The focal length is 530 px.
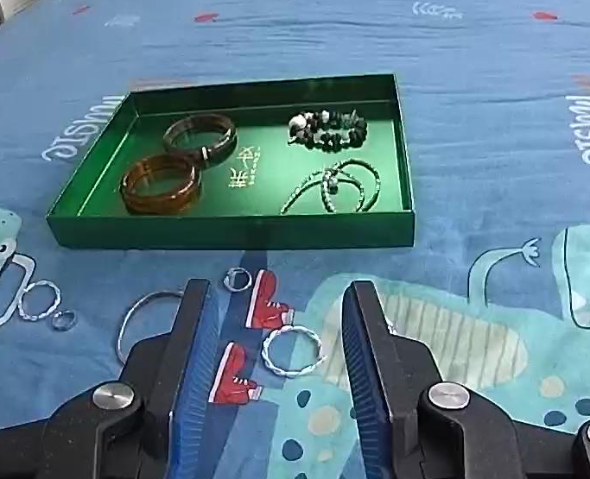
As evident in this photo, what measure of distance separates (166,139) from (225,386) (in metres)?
0.288

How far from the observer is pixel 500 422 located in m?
0.075

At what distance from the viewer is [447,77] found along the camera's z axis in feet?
1.948

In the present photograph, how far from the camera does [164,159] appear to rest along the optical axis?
1.637 ft

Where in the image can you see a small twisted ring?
[294, 350]

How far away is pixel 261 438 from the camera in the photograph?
11.97 inches

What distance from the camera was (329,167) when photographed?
0.480m

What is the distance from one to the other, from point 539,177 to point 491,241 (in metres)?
0.095

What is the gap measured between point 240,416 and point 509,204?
10.43 inches

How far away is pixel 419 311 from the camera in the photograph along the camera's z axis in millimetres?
353

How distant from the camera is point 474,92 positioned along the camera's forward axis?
1.833 feet

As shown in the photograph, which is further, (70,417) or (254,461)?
(254,461)

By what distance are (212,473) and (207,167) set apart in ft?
0.970

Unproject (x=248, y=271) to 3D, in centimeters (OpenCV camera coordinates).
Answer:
(-3.5, 2.4, 39.7)

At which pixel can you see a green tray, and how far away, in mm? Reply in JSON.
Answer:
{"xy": [233, 234], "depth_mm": 404}

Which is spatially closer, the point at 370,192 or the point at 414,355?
the point at 414,355

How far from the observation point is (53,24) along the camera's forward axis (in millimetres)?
988

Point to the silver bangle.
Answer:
(151, 314)

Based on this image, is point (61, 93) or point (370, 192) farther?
point (61, 93)

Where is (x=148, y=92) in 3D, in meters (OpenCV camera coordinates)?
(-0.168, -0.165, 0.575)
